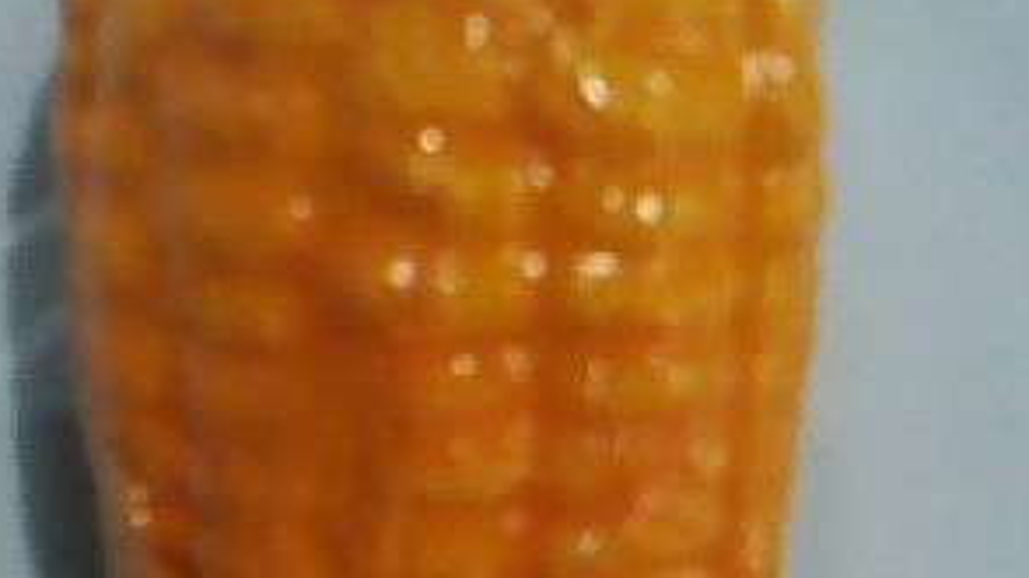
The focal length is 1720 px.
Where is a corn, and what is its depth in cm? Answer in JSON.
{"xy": [446, 96], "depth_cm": 8.6}
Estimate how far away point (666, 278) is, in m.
0.090
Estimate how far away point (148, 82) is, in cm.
9.2
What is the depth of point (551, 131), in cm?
8.7
